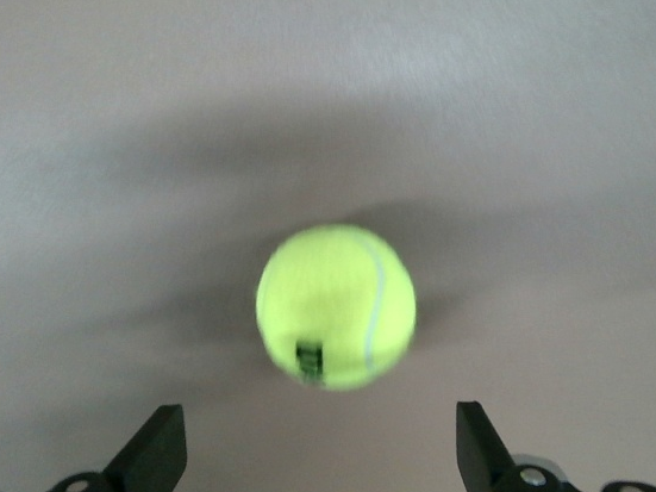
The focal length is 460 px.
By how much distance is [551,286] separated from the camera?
21.6 cm

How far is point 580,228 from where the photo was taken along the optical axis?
20.7cm

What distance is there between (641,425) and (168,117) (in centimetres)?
28.2

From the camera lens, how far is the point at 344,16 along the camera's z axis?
0.190 m

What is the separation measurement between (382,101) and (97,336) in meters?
0.182

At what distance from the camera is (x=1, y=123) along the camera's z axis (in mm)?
212

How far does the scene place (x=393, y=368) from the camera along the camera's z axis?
234 mm

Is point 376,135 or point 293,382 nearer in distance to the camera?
point 376,135

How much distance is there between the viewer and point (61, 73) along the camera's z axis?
20.4cm

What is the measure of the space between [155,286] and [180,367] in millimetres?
45

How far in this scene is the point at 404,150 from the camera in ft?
0.667

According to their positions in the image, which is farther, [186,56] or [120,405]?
[120,405]

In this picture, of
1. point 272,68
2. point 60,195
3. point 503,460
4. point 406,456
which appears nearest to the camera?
point 503,460

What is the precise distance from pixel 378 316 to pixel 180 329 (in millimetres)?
114

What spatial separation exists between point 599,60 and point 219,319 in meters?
0.209

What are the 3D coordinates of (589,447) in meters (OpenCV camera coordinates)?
(0.141, 0.108, 0.239)

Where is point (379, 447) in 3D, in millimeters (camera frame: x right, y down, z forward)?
(28, 108, 247)

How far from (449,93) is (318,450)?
0.635 ft

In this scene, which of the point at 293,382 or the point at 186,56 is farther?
the point at 293,382

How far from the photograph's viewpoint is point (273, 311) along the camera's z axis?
0.167 metres

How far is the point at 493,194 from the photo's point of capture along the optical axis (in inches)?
8.11

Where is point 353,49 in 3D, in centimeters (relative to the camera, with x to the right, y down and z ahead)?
(1.1, -8.3, 19.3)

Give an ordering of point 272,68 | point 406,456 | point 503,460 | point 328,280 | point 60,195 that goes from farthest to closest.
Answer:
point 406,456 > point 60,195 > point 272,68 > point 328,280 > point 503,460
